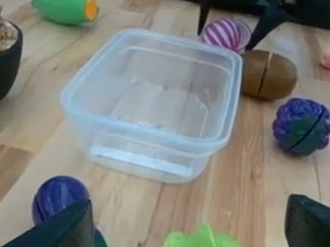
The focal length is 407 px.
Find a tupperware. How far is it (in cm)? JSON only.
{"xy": [153, 104], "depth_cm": 39.4}
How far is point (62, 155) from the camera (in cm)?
31.6
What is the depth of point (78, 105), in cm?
28.0
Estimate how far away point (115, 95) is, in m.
0.39
